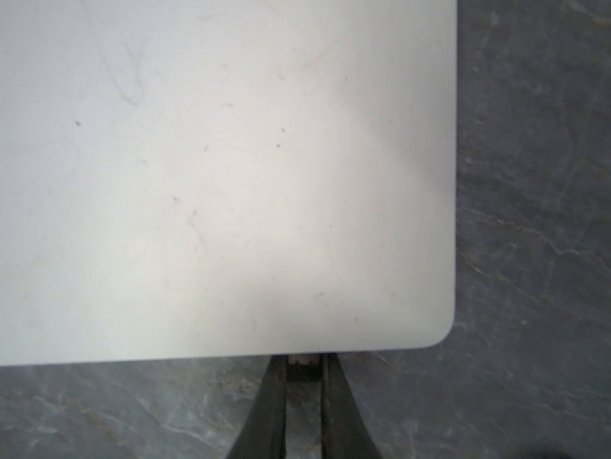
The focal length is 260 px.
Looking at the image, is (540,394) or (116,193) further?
(540,394)

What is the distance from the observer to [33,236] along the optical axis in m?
0.077

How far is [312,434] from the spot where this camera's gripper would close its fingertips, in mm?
26

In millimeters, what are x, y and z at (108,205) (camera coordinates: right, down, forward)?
(-60, -7, 77)

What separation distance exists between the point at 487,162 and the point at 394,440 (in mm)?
103

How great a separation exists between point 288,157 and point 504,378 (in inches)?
4.41

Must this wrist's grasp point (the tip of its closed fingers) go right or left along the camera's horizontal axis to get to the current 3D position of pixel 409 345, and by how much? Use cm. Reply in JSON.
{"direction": "right", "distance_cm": 3.5}

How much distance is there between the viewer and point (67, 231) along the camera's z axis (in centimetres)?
7.7

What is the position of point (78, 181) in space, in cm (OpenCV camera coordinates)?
(-6.9, -1.4, 7.6)

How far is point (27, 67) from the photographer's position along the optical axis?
7.3 centimetres

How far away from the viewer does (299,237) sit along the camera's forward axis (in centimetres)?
8.0

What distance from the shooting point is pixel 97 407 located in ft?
0.313

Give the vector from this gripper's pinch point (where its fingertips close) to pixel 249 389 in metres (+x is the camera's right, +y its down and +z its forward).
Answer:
(-0.019, 0.008, 0.001)

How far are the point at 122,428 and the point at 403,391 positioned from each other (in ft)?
0.351

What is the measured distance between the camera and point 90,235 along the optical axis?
0.078 m

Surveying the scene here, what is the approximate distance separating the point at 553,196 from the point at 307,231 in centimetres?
9.1

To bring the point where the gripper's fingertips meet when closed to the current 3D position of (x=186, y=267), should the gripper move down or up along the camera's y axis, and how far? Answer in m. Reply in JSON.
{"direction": "up", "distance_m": 0.037}

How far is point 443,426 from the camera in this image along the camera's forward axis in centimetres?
10.2

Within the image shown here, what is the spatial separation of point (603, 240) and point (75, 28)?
189 mm

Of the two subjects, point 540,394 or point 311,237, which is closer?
point 311,237

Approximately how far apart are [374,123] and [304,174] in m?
0.026

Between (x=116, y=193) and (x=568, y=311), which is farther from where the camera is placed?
(x=568, y=311)

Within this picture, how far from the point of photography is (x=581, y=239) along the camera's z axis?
0.319ft

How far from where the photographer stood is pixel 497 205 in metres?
0.095

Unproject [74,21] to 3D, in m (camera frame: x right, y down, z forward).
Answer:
(-0.069, -0.057, 0.073)
